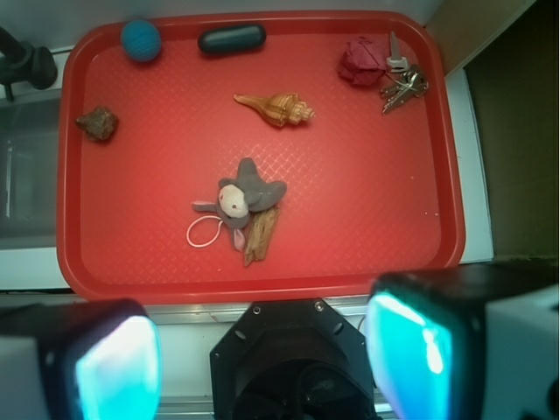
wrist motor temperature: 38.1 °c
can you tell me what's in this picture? a gripper is held over a red tray with a small grey plush toy, a shell, some keys and a few other little objects scattered on it.
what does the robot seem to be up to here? it looks like it's getting ready to pick up one of the small items on a tray.
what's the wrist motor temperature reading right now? the wrist motor is reading 38.1 °c.
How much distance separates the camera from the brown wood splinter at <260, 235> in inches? 11.9
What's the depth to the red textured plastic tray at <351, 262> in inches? 12.3
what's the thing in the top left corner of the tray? a blue textured ball
